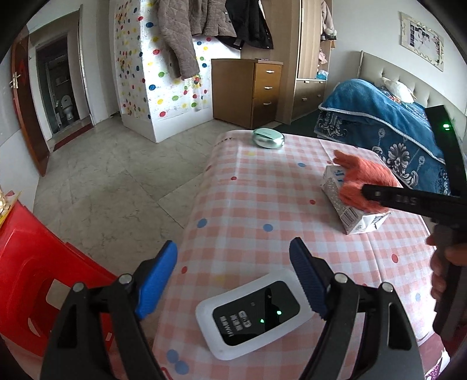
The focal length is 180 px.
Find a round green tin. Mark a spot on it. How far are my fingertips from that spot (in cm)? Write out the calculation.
Where the fingertips would meet: at (232, 244), depth ~ 13.1 cm
Round green tin: at (268, 137), depth ~ 32.9 cm
Forward = object depth - fingertip depth = 32.9 - 13.1 = 19.8 cm
Right of the fingertips ~ 7.0 cm
Down from the fingertips ~ -14.9 cm
Straight-line distance = sqrt(forward**2 + right**2 + down**2) = sqrt(19.8**2 + 7.0**2 + (-14.9)**2) = 25.7 cm
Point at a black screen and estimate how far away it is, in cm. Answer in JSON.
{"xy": [254, 314], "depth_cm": 12.1}
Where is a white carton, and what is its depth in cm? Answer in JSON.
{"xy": [354, 215], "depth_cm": 17.6}
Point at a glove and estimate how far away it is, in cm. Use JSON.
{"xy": [359, 181], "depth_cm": 18.3}
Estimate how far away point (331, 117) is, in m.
0.518
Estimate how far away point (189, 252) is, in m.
0.191
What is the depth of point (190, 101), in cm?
125.2
